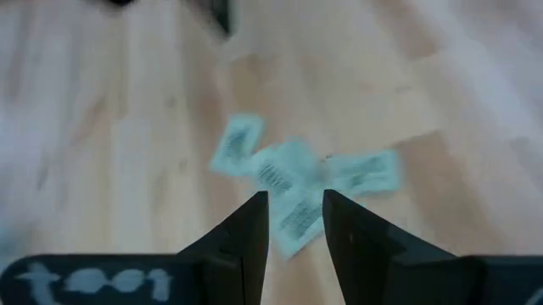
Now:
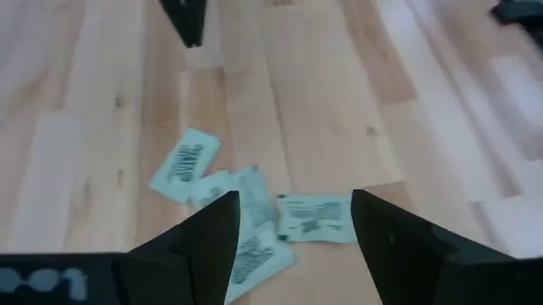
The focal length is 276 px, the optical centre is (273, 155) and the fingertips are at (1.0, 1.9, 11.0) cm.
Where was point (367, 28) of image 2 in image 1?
out of view
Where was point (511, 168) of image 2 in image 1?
out of view
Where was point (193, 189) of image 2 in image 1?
[247, 165]
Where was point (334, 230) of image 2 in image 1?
[379, 181]
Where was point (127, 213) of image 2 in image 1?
[196, 194]
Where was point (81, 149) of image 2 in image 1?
[149, 147]
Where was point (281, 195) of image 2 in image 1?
[326, 156]
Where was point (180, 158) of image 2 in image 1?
[230, 141]
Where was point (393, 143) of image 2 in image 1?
[424, 96]
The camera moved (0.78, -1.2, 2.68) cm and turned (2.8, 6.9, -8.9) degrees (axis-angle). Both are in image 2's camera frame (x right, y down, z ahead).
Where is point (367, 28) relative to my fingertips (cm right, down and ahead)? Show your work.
Same point in image 1: out of view, so can't triangulate
Estimated depth ≈ 30.1 cm
Right of the camera ≈ 10.4 cm
Down from the camera ≈ -14.1 cm
From the fingertips = (right, down, depth) - fingertips = (10.4, -14.1, 30.1) - (1.0, 1.9, 11.0) = (9.4, -16.0, 19.1) cm
Between the fingers? no
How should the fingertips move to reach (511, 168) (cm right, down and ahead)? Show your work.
Same point in image 1: out of view, so can't triangulate
Estimated depth ≈ 22.0 cm
Right of the camera ≈ 19.3 cm
Down from the camera ≈ 1.0 cm
From the fingertips = (right, down, depth) - fingertips = (19.3, 1.0, 22.0) - (1.0, 1.9, 11.0) = (18.3, -0.9, 11.0) cm
Between the fingers? no
